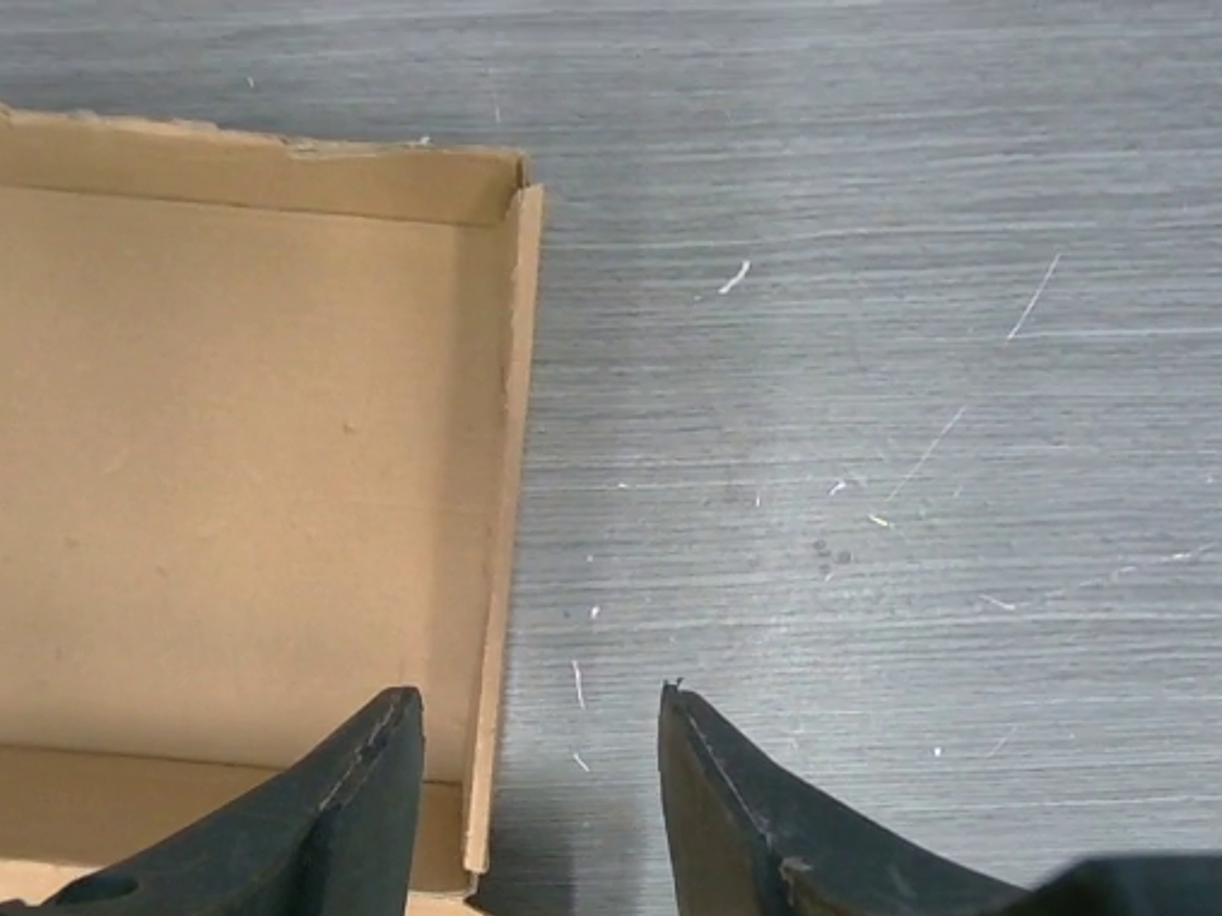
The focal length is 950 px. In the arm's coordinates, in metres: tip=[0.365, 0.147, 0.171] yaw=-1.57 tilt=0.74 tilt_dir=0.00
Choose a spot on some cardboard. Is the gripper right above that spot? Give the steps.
Cardboard: pixel (160, 398)
Spot straight below the gripper: (540, 579)
Offset right in the image: about -0.118 m
Offset up in the image: about 0.057 m
Image right, in the arm's axes = (cos(yaw), sin(yaw)) = (cos(-1.57), sin(-1.57)) = (0.001, -1.000)
Image up, in the arm's axes = (-sin(yaw), cos(yaw)) = (1.000, 0.001)
Move = offset right * image right + offset up * image up = -0.118 * (0.001, -1.000) + 0.057 * (1.000, 0.001) = (0.057, 0.118) m
Goal = tip + move = (0.365, 0.147) + (0.057, 0.118) = (0.422, 0.265) m
Distance to move = sqrt(0.057^2 + 0.118^2) = 0.131 m
Lined up (within 0.02 m)? 0.131 >= 0.02, so no
